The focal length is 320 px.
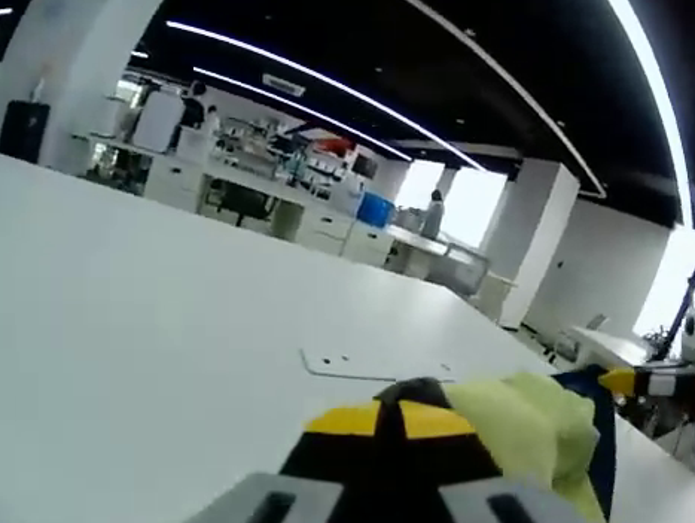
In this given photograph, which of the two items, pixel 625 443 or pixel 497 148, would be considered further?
pixel 497 148

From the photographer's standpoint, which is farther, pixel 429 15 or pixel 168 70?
pixel 168 70

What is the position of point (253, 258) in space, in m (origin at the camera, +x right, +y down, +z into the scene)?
(-0.211, -0.007, 0.685)

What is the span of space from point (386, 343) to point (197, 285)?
13.03 inches

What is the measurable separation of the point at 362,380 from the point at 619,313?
5052 mm

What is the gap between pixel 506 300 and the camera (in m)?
4.014

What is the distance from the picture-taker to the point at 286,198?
7.492ft

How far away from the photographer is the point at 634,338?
3.022 metres

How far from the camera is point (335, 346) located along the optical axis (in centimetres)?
45.5

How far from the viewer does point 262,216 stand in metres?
3.161

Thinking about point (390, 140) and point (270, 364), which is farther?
point (390, 140)

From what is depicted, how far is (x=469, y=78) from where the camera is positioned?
3.111 meters

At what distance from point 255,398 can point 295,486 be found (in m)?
0.250

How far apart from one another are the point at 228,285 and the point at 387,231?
2250mm

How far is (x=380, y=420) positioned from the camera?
0.332ft

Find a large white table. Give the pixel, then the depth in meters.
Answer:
(119, 324), 0.283 meters

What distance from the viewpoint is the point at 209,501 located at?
0.508ft

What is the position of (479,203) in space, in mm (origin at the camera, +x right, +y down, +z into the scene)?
(2509, -1133, 5563)
